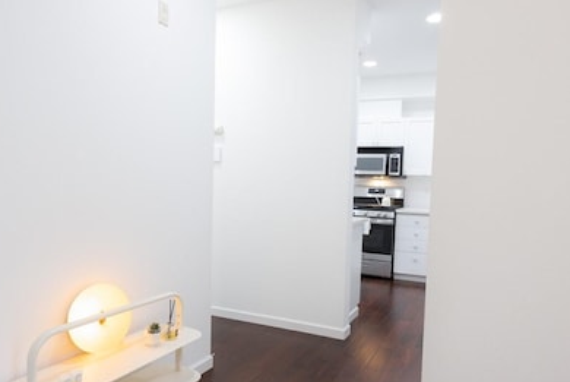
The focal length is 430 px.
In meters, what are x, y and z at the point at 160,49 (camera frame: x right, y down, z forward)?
(-0.67, -0.75, 2.40)

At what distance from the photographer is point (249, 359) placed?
3.02m

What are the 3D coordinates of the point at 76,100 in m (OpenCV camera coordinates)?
(-0.90, -0.39, 1.95)

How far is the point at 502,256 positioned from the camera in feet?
3.16

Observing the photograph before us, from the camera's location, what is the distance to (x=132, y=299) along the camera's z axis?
88.8 inches

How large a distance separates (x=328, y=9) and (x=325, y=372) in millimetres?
2707

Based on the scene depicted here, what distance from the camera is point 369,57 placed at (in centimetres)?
539

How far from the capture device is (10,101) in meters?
1.68

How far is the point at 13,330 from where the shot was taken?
1.68 metres

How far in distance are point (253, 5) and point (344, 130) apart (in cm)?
138

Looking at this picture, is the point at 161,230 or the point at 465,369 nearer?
the point at 465,369

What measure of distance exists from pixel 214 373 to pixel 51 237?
147cm

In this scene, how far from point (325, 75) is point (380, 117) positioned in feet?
9.28

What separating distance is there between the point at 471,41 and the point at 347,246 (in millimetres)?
2588

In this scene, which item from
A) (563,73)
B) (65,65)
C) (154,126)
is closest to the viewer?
(563,73)

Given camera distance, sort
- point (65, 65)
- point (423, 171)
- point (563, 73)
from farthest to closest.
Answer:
1. point (423, 171)
2. point (65, 65)
3. point (563, 73)

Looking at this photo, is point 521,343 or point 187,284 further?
point 187,284

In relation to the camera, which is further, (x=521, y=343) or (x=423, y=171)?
(x=423, y=171)

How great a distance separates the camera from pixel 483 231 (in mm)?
980

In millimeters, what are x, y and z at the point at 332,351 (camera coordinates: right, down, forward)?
(360, 1209, 3183)

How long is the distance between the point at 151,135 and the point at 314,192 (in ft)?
5.09

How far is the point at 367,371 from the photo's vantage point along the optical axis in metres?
2.87

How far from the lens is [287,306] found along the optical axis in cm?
366
